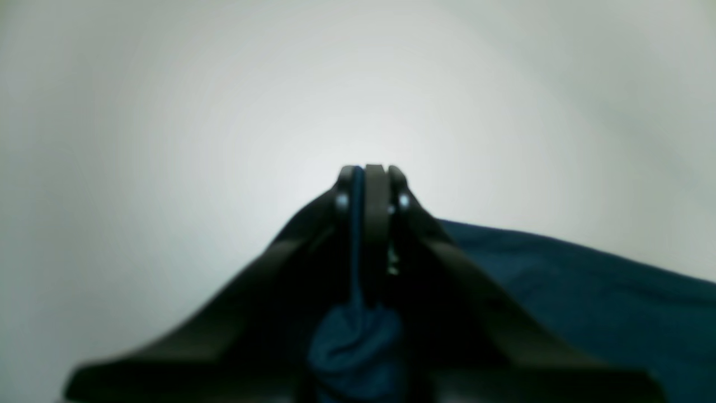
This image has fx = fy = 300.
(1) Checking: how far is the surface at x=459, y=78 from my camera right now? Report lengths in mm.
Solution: approx. 181mm
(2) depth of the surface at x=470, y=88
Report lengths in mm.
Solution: approx. 181mm
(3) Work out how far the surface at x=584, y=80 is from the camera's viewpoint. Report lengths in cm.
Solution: approx. 18.5cm
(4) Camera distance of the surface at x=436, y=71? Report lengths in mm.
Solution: approx. 180mm
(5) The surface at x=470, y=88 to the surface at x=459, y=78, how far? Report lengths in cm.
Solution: approx. 0.9cm
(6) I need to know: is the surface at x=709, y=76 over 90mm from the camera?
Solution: yes
